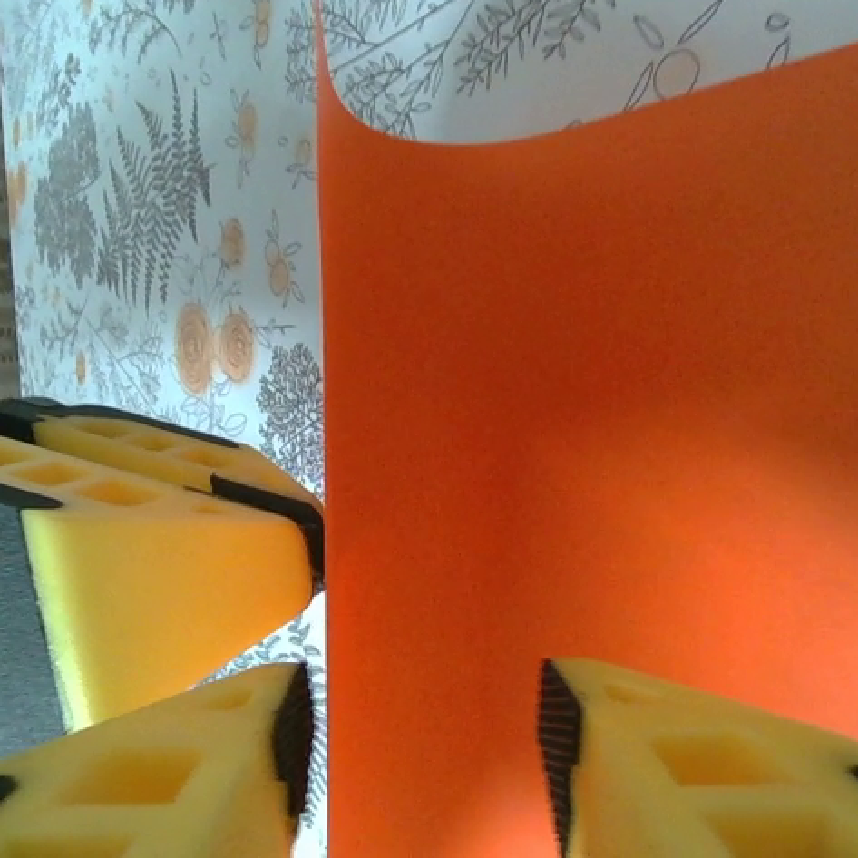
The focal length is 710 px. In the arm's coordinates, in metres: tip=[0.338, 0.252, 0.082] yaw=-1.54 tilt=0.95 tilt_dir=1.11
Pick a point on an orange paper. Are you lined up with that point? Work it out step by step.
Orange paper: at (637, 345)
Going straight down, the gripper lands at: (699, 591)
Gap right in the picture ~ -0.013 m
Gap up in the picture ~ 0.047 m
Picture right, in the arm's axes = (cos(yaw), sin(yaw)) = (cos(-1.54), sin(-1.54)) = (0.031, -1.000)
Picture up, in the arm's axes = (-sin(yaw), cos(yaw)) = (1.000, 0.031)
Move = gap right * picture right + gap up * picture up = -0.013 * (0.031, -1.000) + 0.047 * (1.000, 0.031) = (0.047, 0.014) m
Target = tip + move = (0.338, 0.252) + (0.047, 0.014) = (0.385, 0.266) m
Distance to move = sqrt(0.047**2 + 0.014**2) = 0.049 m
Lined up (within 0.02 m)? 0.049 >= 0.02, so no
